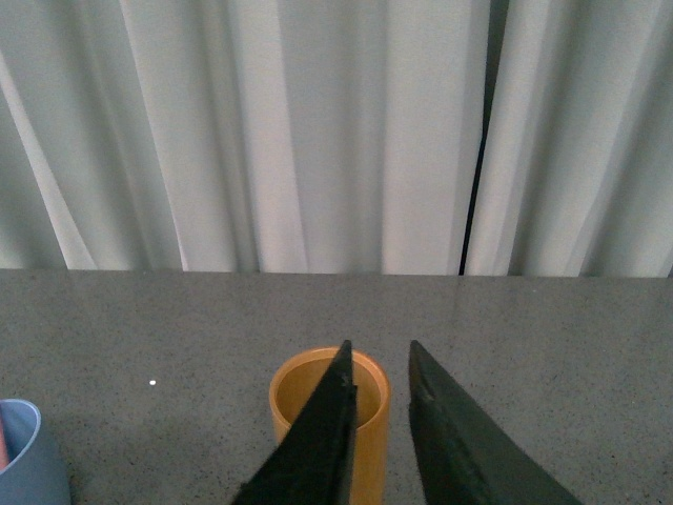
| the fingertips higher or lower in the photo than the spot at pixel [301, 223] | lower |
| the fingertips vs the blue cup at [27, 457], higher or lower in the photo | higher |
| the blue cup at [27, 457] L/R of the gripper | left |
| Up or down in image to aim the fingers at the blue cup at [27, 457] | down |
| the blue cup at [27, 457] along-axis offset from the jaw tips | 9.9 cm |
